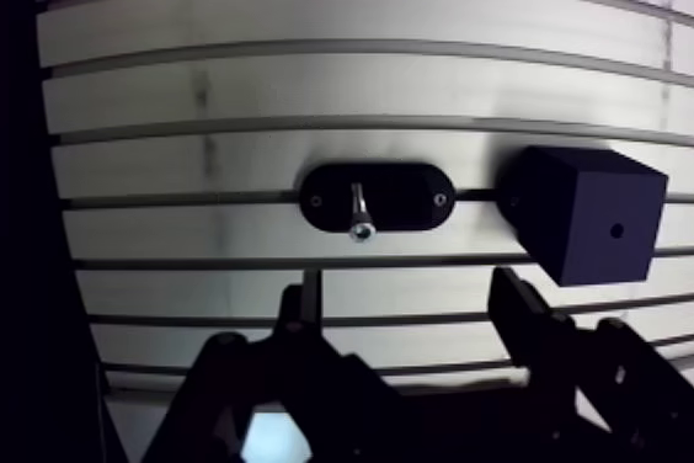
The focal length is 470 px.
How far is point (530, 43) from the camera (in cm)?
27.8
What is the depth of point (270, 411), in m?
0.374
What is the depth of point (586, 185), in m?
0.243
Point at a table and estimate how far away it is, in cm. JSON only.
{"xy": [239, 88], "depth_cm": 29.0}
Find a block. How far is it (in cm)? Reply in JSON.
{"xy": [588, 222], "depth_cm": 25.1}
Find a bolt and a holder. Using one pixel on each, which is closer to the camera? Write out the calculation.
Bolt: pixel (356, 212), depth ~ 27.4 cm
Holder: pixel (404, 197), depth ~ 30.4 cm
Depths: 27.4 < 30.4
Answer: bolt
